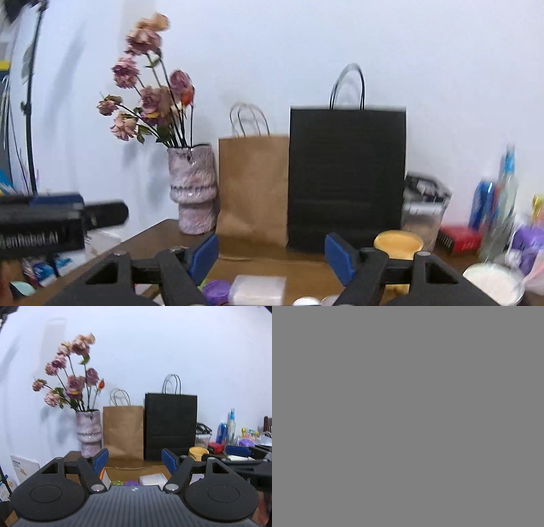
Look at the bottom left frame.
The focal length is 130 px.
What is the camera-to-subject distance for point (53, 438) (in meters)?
0.689

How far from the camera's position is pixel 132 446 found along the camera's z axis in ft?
2.019

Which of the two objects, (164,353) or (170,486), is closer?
(170,486)

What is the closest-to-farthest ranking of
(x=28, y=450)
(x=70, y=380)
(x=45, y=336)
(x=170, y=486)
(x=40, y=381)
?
(x=170, y=486)
(x=70, y=380)
(x=40, y=381)
(x=45, y=336)
(x=28, y=450)

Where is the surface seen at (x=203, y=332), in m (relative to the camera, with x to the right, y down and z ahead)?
(0.449, -0.576, 0.594)

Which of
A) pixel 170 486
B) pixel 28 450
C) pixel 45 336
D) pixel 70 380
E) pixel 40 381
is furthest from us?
pixel 28 450

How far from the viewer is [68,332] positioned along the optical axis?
58.2 centimetres

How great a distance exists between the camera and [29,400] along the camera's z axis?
0.642 m

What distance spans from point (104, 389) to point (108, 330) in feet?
1.184

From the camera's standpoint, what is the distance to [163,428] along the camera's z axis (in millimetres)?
580

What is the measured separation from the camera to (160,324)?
59.0 centimetres

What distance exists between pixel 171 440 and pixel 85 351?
0.522m

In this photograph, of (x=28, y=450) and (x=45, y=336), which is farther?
(x=28, y=450)

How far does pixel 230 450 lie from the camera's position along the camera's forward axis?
0.564 feet

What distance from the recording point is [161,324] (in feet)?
1.936

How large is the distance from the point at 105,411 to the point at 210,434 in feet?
1.885

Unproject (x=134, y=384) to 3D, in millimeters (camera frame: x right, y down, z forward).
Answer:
(-4, -183, 651)

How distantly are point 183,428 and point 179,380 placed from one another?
0.884 ft

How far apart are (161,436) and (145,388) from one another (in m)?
0.263

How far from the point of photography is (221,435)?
67.3cm

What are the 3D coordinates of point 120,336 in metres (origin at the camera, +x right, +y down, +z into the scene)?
(-0.085, -0.466, 0.602)

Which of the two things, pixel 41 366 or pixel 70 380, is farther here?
pixel 41 366

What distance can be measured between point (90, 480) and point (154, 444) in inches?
21.33
